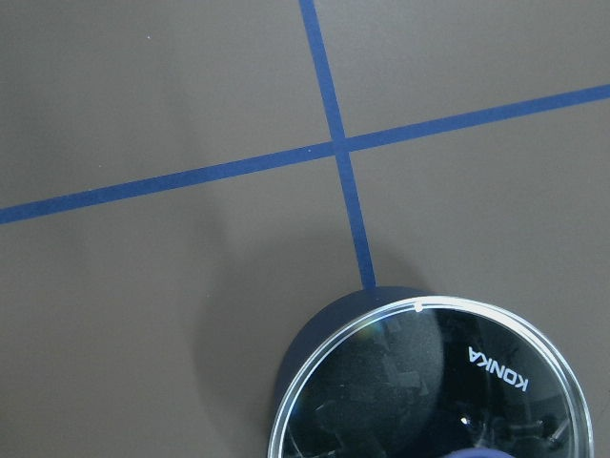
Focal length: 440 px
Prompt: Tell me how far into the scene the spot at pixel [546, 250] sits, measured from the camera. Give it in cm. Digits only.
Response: 32.8

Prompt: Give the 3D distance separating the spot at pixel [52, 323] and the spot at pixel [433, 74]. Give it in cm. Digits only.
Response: 31.5

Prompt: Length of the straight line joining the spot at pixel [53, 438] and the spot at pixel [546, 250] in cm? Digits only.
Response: 37.4

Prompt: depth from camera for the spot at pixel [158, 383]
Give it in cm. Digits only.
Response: 30.5

